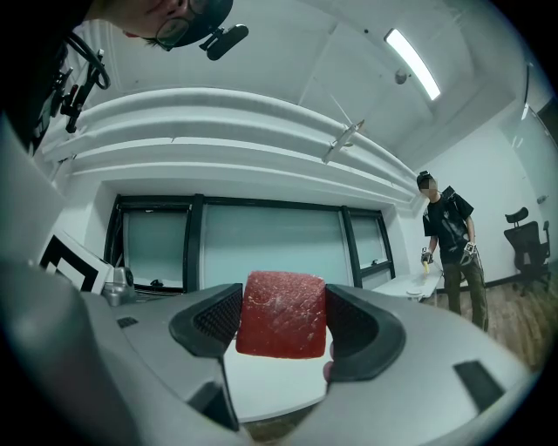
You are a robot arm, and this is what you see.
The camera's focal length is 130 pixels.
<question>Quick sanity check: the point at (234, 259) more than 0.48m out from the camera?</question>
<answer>Yes</answer>
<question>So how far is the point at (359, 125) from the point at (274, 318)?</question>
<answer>1.255m</answer>
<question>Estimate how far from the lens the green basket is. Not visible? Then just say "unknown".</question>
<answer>unknown</answer>
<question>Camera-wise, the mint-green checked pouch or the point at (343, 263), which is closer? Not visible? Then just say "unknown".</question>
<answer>unknown</answer>
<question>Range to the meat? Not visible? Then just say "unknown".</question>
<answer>0.080m</answer>
